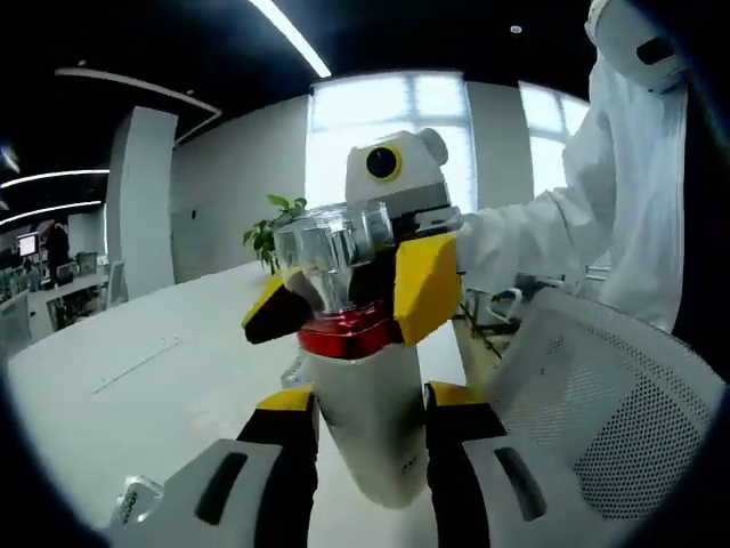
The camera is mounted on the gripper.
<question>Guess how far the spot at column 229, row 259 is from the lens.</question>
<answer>2.70 m</answer>
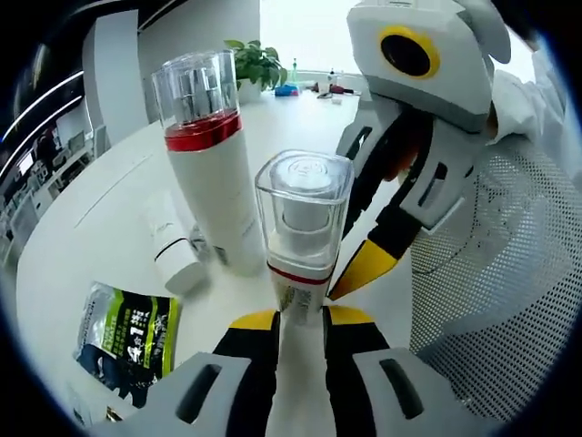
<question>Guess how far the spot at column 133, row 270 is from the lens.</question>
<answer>0.16 m</answer>
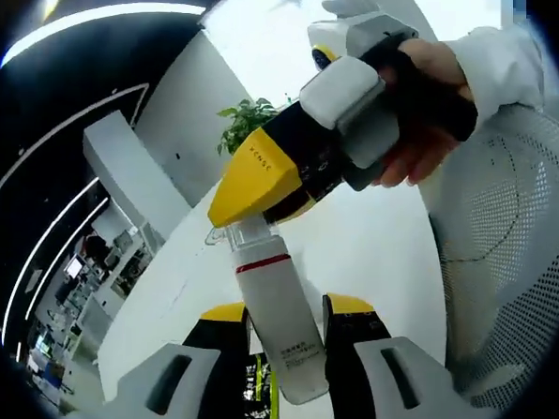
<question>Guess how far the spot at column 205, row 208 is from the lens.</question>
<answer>1.00 m</answer>
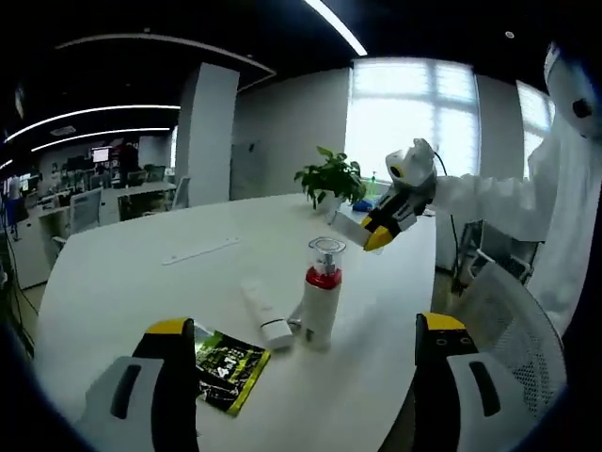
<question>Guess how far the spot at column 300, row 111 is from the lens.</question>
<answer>2.74 m</answer>
